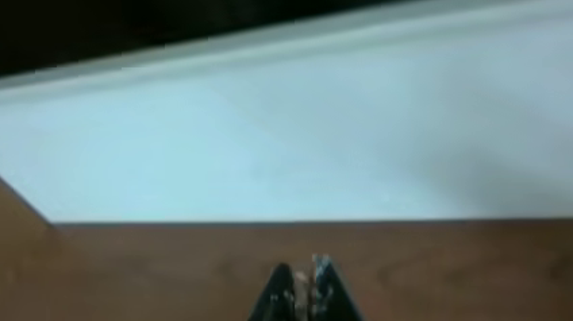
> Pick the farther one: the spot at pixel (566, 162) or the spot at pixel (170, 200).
spot at pixel (170, 200)
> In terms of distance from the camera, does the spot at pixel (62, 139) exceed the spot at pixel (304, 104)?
Yes.
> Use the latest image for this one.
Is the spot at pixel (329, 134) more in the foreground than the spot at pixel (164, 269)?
Yes.
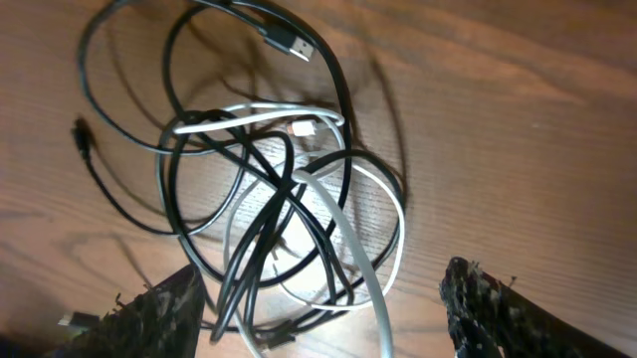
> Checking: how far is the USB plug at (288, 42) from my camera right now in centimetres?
20.2
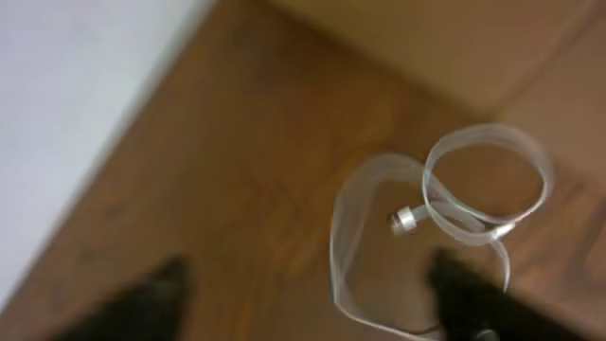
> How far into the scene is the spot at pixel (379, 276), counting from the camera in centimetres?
34.8
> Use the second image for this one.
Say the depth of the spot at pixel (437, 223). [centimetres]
23.7
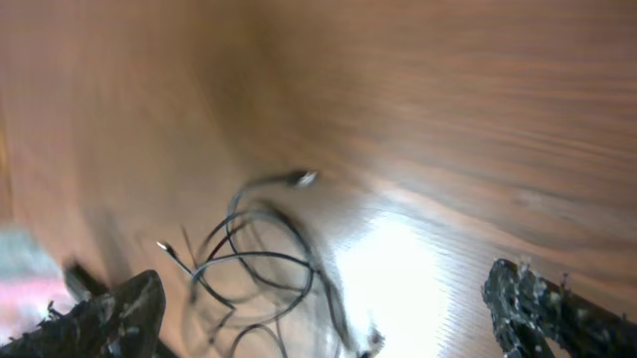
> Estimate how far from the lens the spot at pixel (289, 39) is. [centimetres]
31.0
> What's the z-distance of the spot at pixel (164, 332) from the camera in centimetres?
54.1
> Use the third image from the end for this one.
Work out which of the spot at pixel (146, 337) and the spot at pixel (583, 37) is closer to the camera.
spot at pixel (146, 337)
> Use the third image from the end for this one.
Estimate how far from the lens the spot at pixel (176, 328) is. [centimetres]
8.1
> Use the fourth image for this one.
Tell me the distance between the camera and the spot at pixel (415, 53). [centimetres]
25.1
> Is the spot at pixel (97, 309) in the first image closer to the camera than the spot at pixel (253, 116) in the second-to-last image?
No.
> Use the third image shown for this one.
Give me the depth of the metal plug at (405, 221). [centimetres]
34.9
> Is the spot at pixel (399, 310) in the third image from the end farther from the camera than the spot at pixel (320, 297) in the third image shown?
No.
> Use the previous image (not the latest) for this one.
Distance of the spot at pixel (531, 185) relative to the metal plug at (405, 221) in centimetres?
13.3
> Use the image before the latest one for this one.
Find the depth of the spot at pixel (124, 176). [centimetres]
48.4
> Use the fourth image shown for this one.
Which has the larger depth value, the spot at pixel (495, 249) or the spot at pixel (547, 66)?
spot at pixel (495, 249)
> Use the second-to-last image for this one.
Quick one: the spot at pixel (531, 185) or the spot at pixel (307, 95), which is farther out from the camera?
spot at pixel (307, 95)
